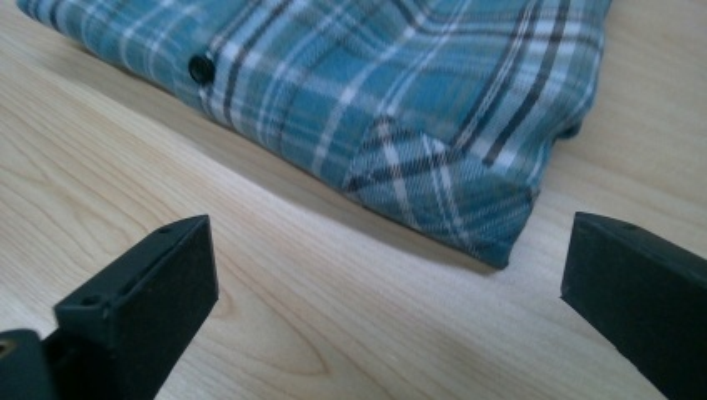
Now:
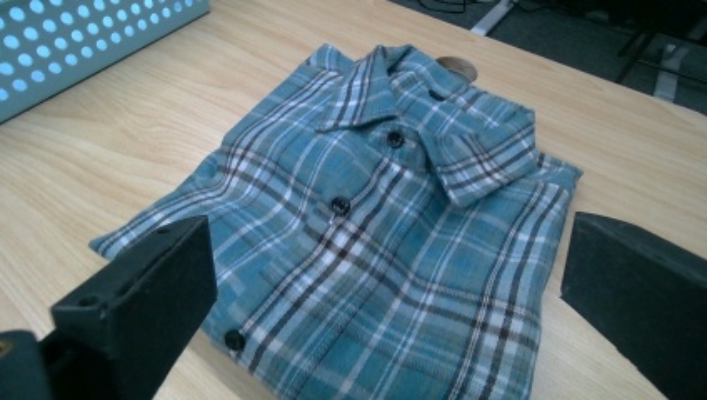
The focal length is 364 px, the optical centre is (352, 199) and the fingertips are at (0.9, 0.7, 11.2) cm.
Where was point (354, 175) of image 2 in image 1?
out of view
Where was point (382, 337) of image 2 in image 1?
[392, 55]
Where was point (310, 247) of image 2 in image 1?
out of view
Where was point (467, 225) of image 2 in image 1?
out of view
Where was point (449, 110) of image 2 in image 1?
out of view
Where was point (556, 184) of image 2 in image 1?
out of view
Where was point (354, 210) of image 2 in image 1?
out of view
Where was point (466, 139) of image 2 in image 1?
out of view
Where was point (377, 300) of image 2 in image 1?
[384, 19]
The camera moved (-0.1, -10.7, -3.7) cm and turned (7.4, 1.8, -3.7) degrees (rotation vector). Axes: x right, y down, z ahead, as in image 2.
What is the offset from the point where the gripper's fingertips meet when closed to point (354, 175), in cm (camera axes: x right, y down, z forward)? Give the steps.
Same point in image 1: out of view, so can't triangulate
Depth by eye: about 21.7 cm
Right of the camera = (x - centre x) * depth / focal length = (354 - 352) * 21.7 / 364 = 0.1 cm
Down from the camera = (y - centre y) * depth / focal length = (175 - 199) * 21.7 / 364 = -1.4 cm
From the fingertips = (right, down, depth) - fingertips = (0.1, -1.4, 21.7) - (0.9, 0.7, 11.2) = (-0.8, -2.1, 10.5) cm
Between the fingers? no
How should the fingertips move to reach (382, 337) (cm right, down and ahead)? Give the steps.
Same point in image 1: (392, 55)
Lens distortion: small
Corrected for the turn = (392, 55) rotated by (-7.4, -1.8, 3.7) degrees = (386, 110)
Parallax in y = 110 - 337 = -227 px
Pixels from centre = 110 - 199 = -89 px
Depth = (focal length * move down - pixels from centre * move ahead) / parallax = (364 * (-10.7) - (-89) * (-3.7)) / (-227) = (-3894.8 - 329.3) / (-227) = -4224.1 / (-227) = 18.6 cm
Right of the camera = (x - centre x) * depth / focal length = (382 - 352) * 18.6 / 364 = 1.5 cm
Down from the camera = (y - centre y) * depth / focal length = (337 - 199) * 18.6 / 364 = 7.1 cm
From the fingertips = (right, down, depth) - fingertips = (1.5, 7.1, 18.6) - (0.9, 0.7, 11.2) = (0.6, 6.4, 7.4) cm
Between the fingers? no
